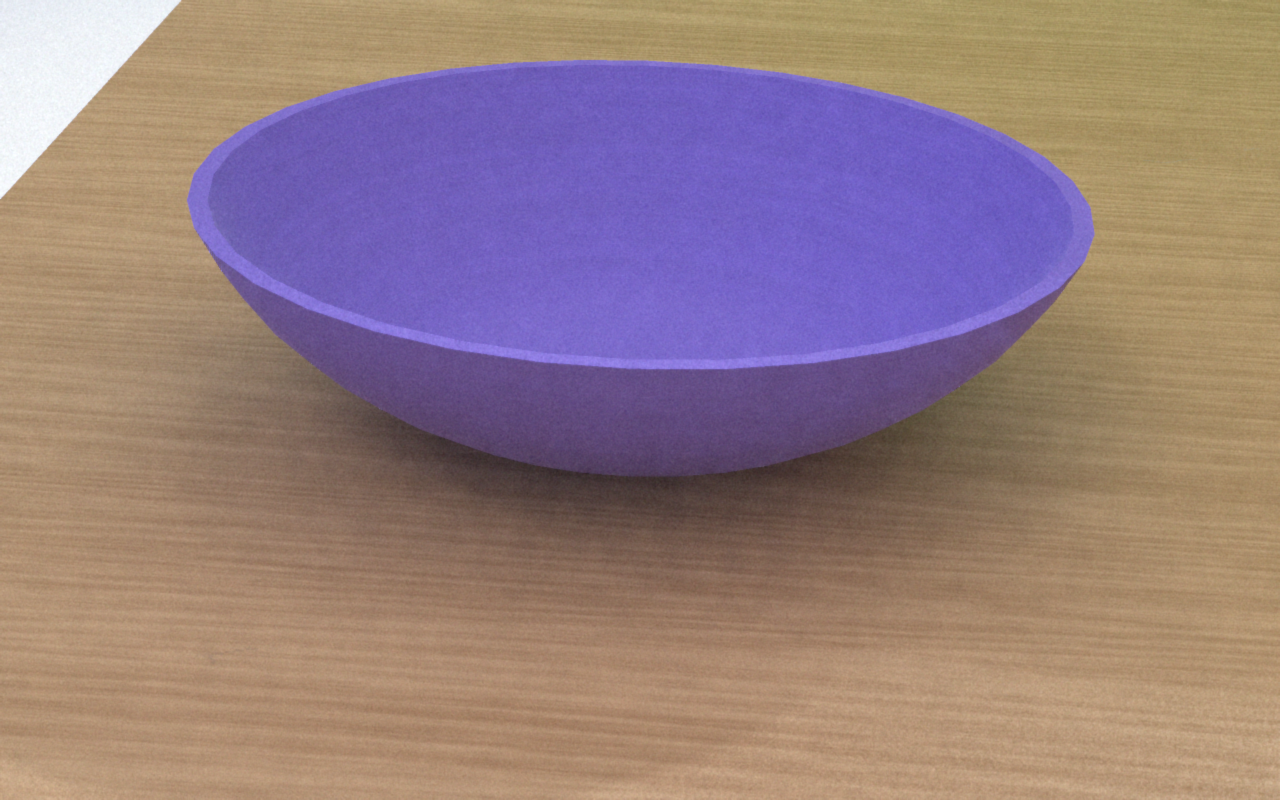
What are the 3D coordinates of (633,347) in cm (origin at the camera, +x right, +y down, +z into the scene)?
(-0.1, -0.8, 41.2)

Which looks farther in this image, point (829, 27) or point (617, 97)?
point (829, 27)

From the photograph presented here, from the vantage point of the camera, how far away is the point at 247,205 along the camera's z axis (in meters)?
0.40

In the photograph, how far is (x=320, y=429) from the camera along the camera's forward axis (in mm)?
389

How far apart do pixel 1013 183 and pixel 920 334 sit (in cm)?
7.8

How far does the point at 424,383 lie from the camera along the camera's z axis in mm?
345

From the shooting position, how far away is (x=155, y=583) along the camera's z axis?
1.127 ft

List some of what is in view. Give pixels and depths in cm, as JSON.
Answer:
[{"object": "bowl", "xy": [639, 256], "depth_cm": 44.2}]

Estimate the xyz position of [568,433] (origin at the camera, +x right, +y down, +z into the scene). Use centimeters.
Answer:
(-1.0, 0.4, 34.6)

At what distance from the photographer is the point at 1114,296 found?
0.45 m

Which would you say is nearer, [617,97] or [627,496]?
[627,496]

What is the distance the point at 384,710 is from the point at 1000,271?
0.14 m

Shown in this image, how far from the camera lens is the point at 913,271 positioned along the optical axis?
422mm

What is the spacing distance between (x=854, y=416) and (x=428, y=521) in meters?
0.06

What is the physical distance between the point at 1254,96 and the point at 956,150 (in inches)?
6.18

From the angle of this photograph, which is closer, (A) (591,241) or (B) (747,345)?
(B) (747,345)

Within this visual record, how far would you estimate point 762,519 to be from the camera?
14.44 inches

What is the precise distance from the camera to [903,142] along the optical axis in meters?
0.44
